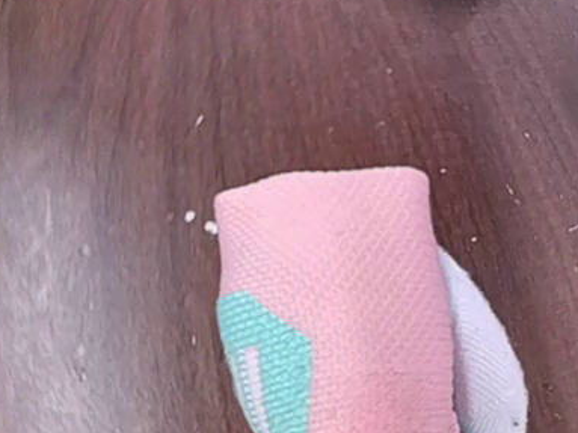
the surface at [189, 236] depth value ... 13.1 cm
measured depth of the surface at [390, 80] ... 15.4 cm
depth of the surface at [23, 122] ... 13.7 cm
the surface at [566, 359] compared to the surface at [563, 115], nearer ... the surface at [566, 359]
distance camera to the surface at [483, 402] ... 10.9 cm
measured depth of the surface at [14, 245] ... 12.5 cm
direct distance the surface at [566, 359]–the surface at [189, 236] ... 11.2 cm
